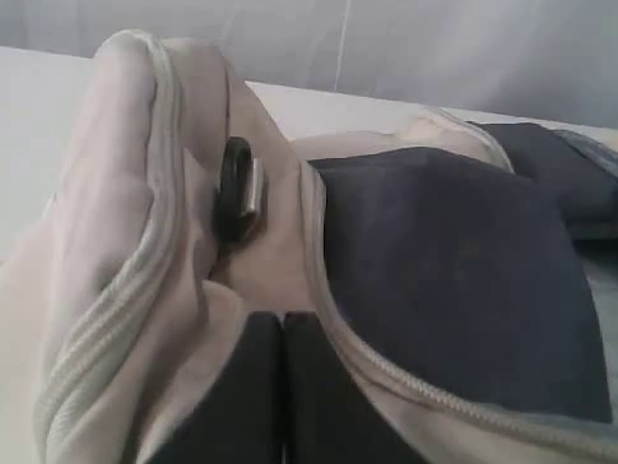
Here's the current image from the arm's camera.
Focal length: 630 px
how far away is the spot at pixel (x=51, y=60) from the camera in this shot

roughly 66.0 cm

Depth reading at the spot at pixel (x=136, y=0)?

roughly 69.5 cm

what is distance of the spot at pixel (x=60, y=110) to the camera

roughly 55.7 cm

